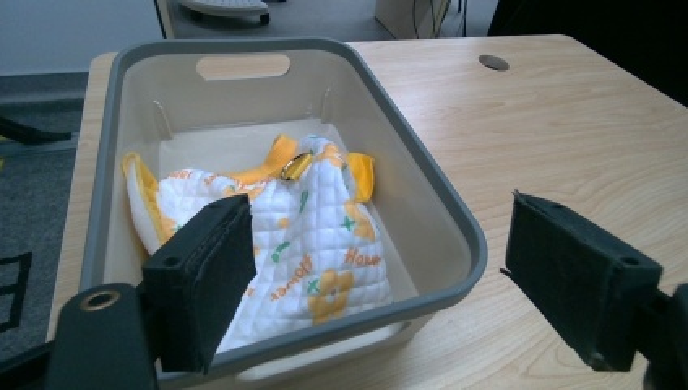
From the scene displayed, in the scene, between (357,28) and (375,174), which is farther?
(357,28)

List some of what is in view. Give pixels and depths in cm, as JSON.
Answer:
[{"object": "grey plastic bin", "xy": [455, 220], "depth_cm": 21.0}, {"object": "crumpled white quilted cloth", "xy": [313, 244], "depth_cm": 18.5}]

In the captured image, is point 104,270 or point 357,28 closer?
point 104,270

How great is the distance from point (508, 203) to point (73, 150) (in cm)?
126.7

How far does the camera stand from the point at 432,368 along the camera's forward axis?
0.760 feet

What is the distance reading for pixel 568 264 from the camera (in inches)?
2.96

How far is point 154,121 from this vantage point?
312 millimetres

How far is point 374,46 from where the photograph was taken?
0.528 metres

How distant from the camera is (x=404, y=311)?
0.160m

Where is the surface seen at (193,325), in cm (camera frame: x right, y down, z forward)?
(-2.8, 2.4, 6.6)

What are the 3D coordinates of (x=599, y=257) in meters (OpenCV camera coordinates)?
(0.049, 0.012, 0.067)

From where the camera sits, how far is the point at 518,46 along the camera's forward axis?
606 millimetres

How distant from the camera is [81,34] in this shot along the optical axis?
118.2cm

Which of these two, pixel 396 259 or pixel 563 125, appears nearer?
pixel 396 259

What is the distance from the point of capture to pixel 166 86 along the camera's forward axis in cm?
30.5

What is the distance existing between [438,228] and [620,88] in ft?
1.742

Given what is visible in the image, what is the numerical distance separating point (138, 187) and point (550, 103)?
1.683 feet
